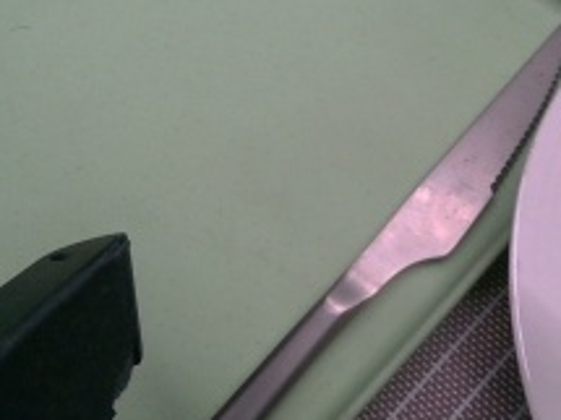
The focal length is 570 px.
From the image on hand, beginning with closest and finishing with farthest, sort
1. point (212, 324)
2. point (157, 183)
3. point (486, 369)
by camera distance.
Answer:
point (486, 369) → point (212, 324) → point (157, 183)

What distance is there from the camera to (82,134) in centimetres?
21.3

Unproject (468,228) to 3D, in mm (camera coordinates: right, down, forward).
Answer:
(58, 6, 169)

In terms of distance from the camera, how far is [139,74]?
0.217 metres

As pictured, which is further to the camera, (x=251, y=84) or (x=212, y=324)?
(x=251, y=84)

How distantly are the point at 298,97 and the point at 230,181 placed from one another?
3.8 centimetres

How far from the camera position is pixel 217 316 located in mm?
179

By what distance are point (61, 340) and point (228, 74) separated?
0.493 feet

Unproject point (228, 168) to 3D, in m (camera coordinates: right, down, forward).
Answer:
(-0.017, -0.014, 0.196)

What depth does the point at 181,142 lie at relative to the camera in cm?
20.4

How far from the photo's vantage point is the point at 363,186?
0.184 meters

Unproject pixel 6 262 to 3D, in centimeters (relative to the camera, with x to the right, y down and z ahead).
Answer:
(-8.9, 1.7, 20.1)

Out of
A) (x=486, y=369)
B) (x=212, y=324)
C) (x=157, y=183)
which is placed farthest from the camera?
(x=157, y=183)

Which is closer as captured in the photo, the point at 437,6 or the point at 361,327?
the point at 361,327

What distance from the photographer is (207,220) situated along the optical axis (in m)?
0.191

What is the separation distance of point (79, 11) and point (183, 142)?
0.246 ft

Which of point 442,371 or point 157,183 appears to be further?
point 157,183

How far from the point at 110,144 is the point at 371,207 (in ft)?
0.312

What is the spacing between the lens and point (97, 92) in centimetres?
21.8

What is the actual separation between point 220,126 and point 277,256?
52mm

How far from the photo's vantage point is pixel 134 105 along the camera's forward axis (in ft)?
0.699

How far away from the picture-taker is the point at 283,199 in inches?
7.41

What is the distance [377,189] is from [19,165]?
12.6 centimetres
